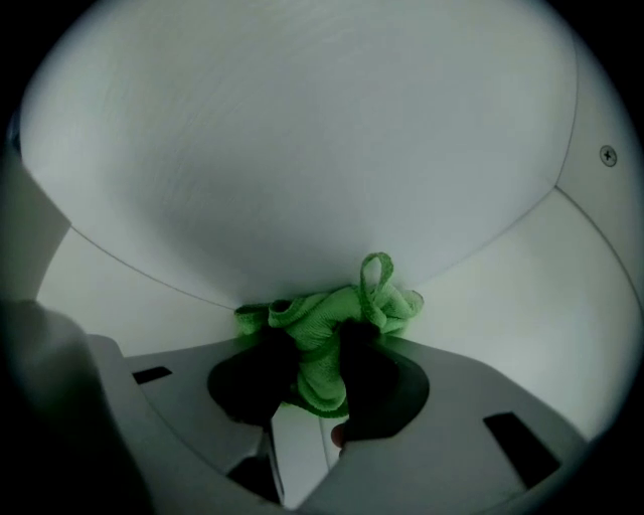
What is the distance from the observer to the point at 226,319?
0.089 m

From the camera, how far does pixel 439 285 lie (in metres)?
0.095

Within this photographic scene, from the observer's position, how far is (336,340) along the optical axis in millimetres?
87

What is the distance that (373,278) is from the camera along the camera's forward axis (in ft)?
0.324

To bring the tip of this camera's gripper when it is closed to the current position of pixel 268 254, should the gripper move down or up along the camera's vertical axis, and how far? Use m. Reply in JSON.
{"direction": "up", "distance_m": 0.052}

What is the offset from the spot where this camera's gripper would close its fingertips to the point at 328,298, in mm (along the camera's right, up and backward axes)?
(12, 25, 12)

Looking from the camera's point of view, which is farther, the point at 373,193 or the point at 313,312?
the point at 313,312

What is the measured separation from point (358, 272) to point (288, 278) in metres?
0.040

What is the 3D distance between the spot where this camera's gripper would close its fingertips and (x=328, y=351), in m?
0.026

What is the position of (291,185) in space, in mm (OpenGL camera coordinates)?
(-9, 19, -41)

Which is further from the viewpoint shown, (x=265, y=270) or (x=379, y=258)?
(x=379, y=258)

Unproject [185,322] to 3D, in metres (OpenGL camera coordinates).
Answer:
(-0.078, -0.040, -0.066)

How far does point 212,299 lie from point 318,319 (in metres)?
0.068

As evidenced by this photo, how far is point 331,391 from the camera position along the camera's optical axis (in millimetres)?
84

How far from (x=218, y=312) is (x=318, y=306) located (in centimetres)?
6.7

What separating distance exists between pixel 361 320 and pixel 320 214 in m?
0.076

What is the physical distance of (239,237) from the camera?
0.052 metres

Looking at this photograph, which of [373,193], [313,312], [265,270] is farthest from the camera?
[313,312]

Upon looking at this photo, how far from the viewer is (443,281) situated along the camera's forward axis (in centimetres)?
9.4

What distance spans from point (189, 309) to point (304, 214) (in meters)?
0.089

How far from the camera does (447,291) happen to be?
0.090 m

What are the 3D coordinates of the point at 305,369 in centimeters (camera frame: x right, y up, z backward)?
(-1.0, -7.7, -8.6)

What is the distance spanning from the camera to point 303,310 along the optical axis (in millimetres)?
90

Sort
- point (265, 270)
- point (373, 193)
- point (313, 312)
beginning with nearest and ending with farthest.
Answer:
point (373, 193) < point (265, 270) < point (313, 312)

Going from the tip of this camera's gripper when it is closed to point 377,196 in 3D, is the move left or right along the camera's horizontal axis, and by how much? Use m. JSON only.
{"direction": "right", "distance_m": 0.026}

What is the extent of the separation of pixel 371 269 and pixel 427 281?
0.049 metres

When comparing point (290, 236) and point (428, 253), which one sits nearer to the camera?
point (290, 236)
